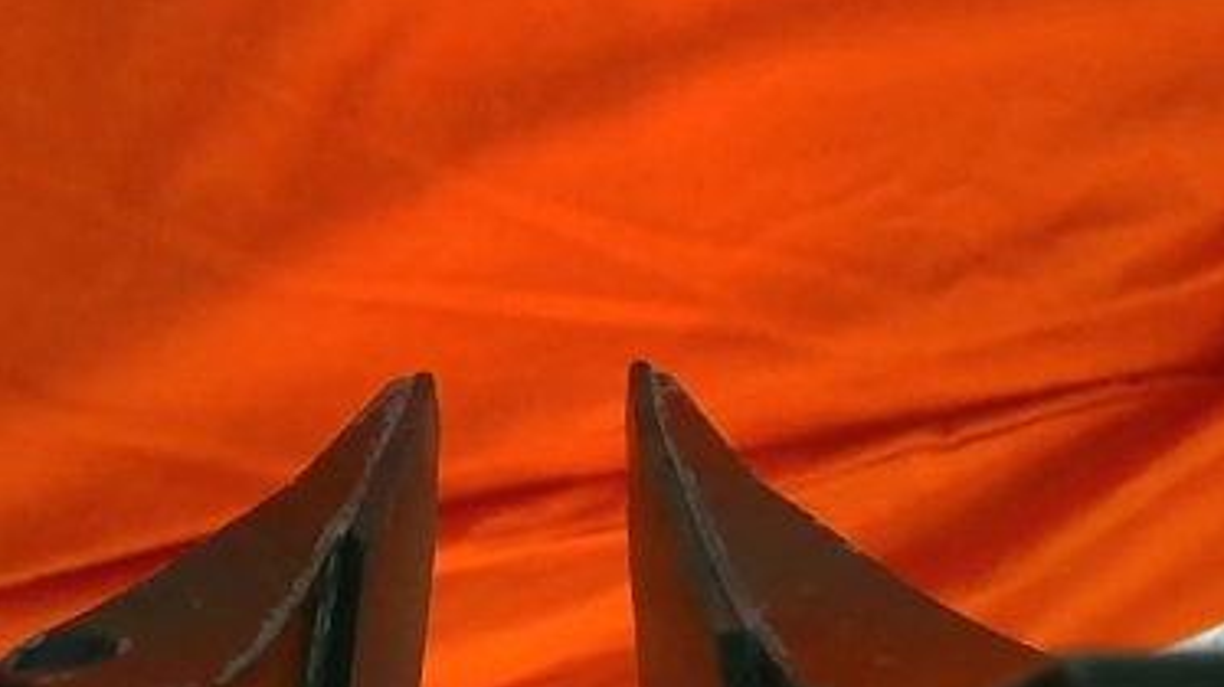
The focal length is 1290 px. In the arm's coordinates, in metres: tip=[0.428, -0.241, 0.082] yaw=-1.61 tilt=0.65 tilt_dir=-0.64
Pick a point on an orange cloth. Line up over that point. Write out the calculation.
Orange cloth: pixel (1078, 191)
Going straight down, the gripper lands at: (367, 230)
Gap right in the picture ≈ 0.148 m
Gap up in the picture ≈ -0.011 m (as if seen from straight overhead; perspective puts the point's pixel above the landing spot)
Picture right, in the arm's axes = (cos(yaw), sin(yaw)) = (cos(-1.61), sin(-1.61)) = (-0.039, -0.999)
Picture up, in the arm's axes = (-sin(yaw), cos(yaw)) = (0.999, -0.039)
Move = gap right * picture right + gap up * picture up = 0.148 * (-0.039, -0.999) + (-0.011) * (0.999, -0.039) = (-0.017, -0.147) m
New position = tip + move = (0.428, -0.241) + (-0.017, -0.147) = (0.411, -0.388) m
Distance to move = sqrt((-0.017)^2 + (-0.147)^2) = 0.148 m
Lined up before the move (within 0.02 m)? 0.148 >= 0.02, so no
